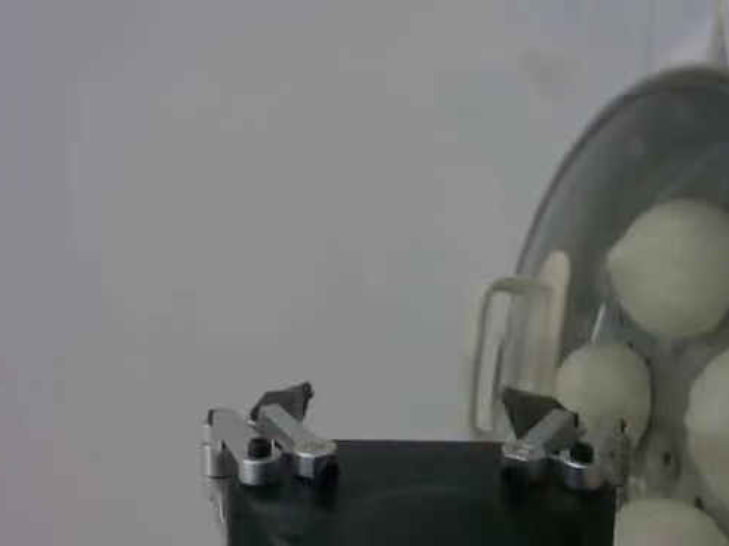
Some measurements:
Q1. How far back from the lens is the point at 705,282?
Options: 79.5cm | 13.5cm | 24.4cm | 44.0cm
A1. 24.4cm

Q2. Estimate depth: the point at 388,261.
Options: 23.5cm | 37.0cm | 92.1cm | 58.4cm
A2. 58.4cm

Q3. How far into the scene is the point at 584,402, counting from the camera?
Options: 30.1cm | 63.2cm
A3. 30.1cm

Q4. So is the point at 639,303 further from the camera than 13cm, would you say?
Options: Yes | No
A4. Yes

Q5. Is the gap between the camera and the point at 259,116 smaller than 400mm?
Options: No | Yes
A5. No

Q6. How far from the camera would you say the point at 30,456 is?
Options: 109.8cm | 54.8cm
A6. 54.8cm

